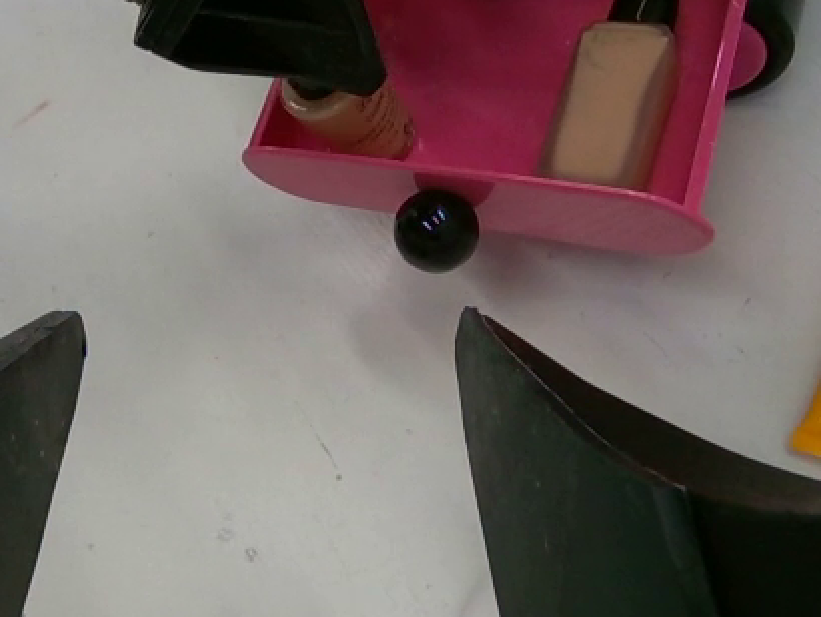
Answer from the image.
**Question:** Lateral offset, tool tip to the round black knob seen at (435, 225)? Measure in mm. Use a full sentence.
**Answer:** The left/right displacement of the round black knob seen at (435, 225) relative to the tool tip is 53 mm right.

**Question:** Along the approach axis only, how far from the fingertips to the round black knob seen at (435, 225)? Measure in mm. Use a full sentence.
**Answer:** Ignoring sideways offset, the round black knob seen at (435, 225) is ahead of the fingertips along the approach axis by 98 mm.

